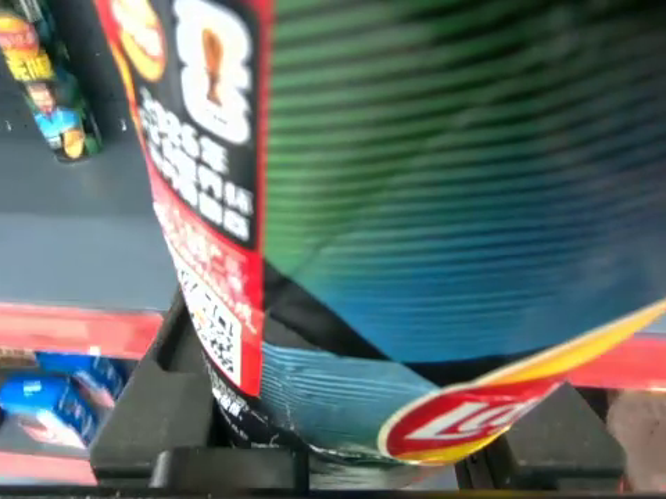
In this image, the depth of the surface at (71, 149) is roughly 535 millimetres.
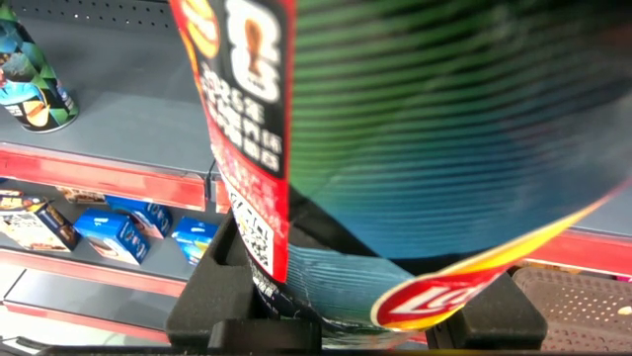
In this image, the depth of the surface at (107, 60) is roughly 504 millimetres.
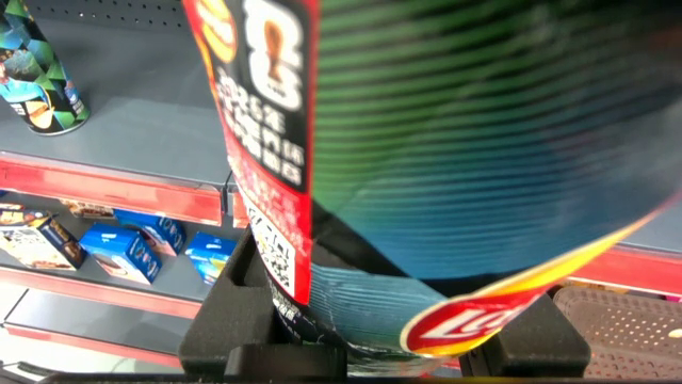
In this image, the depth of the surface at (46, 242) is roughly 648 millimetres.
